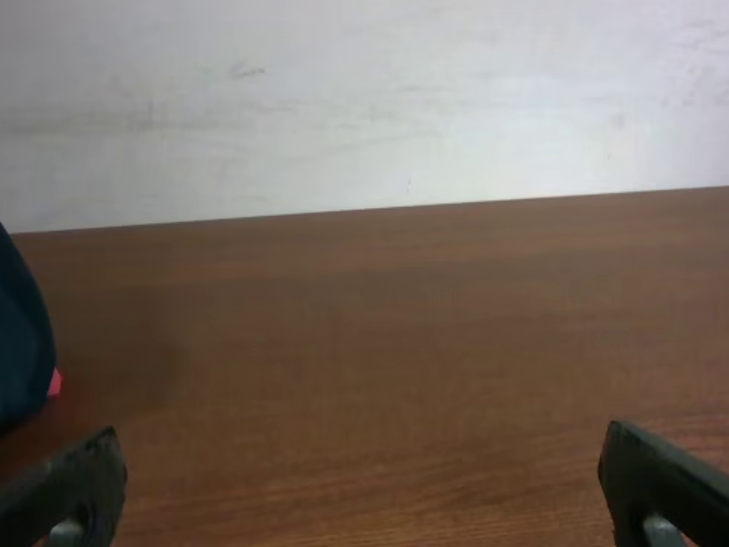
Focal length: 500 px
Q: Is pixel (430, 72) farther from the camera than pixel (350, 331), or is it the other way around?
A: Farther: pixel (430, 72)
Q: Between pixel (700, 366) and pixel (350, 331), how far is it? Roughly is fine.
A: Approximately 27 cm.
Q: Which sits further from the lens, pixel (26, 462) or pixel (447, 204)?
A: Pixel (447, 204) is more distant.
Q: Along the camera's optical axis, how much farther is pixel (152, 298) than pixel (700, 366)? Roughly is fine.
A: Roughly 11 cm farther from the camera.
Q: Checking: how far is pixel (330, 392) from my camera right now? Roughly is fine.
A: Roughly 36 cm from the viewpoint.
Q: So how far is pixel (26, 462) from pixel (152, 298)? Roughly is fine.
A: Approximately 19 cm.
